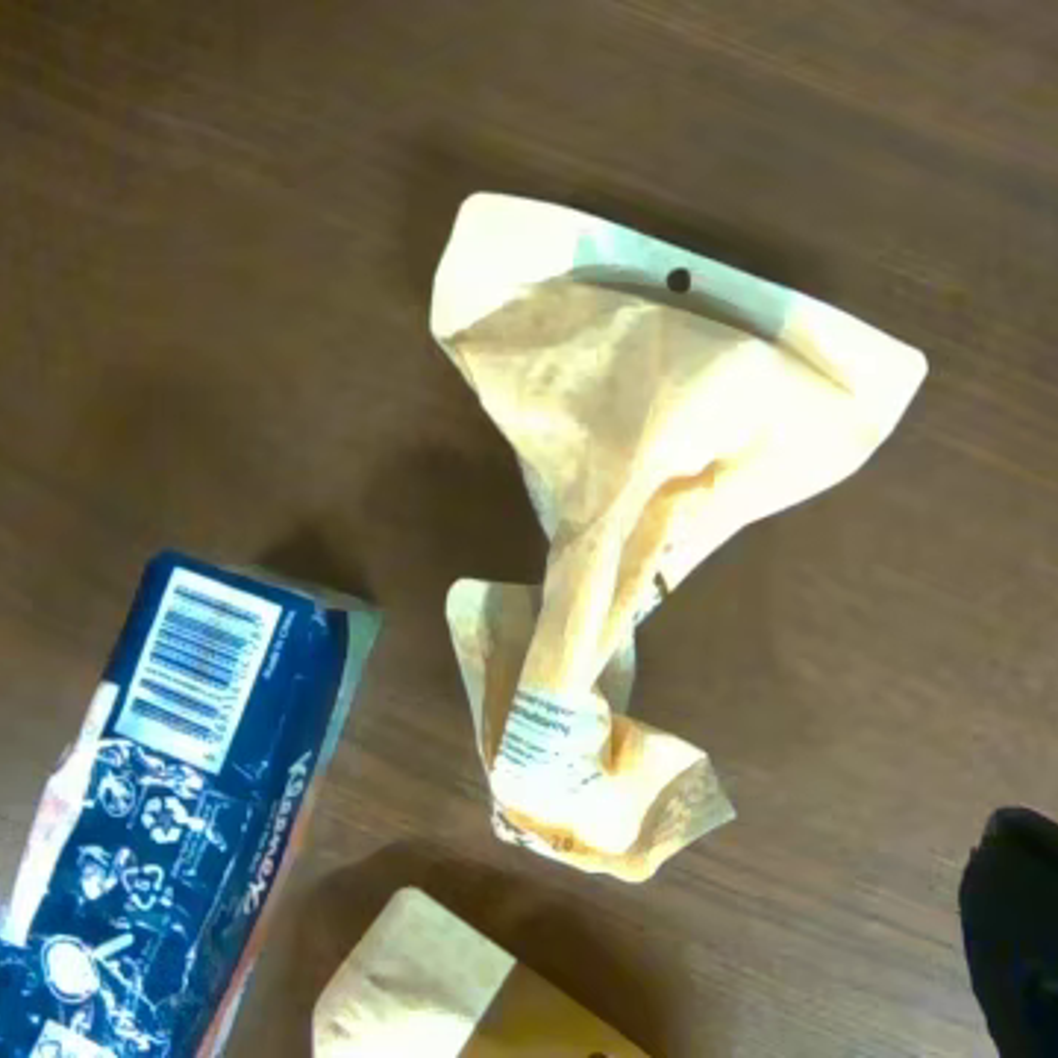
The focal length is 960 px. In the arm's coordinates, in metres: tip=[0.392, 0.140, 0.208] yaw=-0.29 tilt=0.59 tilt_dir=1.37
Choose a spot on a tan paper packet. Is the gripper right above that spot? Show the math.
Tan paper packet: at (689, 395)
Where the gripper would land: (533, 742)
Error right in the picture ~ 0.043 m
Error up in the picture ~ 0.095 m
Picture right, in the arm's axes = (cos(yaw), sin(yaw)) = (cos(-0.29), sin(-0.29)) = (0.958, -0.286)
Picture up, in the arm's axes = (-sin(yaw), cos(yaw)) = (0.286, 0.958)
Move = error right * picture right + error up * picture up = 0.043 * (0.958, -0.286) + 0.095 * (0.286, 0.958) = (0.068, 0.079) m
Goal = tip + move = (0.392, 0.140) + (0.068, 0.079) = (0.460, 0.219) m
Length of the move = sqrt(0.068**2 + 0.079**2) = 0.104 m
Lined up (within 0.02 m)? 0.104 >= 0.02, so no
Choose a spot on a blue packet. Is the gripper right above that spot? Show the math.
Blue packet: at (180, 792)
Where the gripper would land: (533, 742)
Error right in the picture ~ -0.090 m
Error up in the picture ~ -0.013 m
Picture right, in the arm's axes = (cos(yaw), sin(yaw)) = (cos(-0.29), sin(-0.29)) = (0.958, -0.286)
Picture up, in the arm's axes = (-sin(yaw), cos(yaw)) = (0.286, 0.958)
Move = error right * picture right + error up * picture up = -0.090 * (0.958, -0.286) + (-0.013) * (0.286, 0.958) = (-0.090, 0.013) m
Goal = tip + move = (0.392, 0.140) + (-0.090, 0.013) = (0.302, 0.153) m
Length of the move = sqrt((-0.090)**2 + 0.013**2) = 0.091 m
Lined up (within 0.02 m)? 0.091 >= 0.02, so no
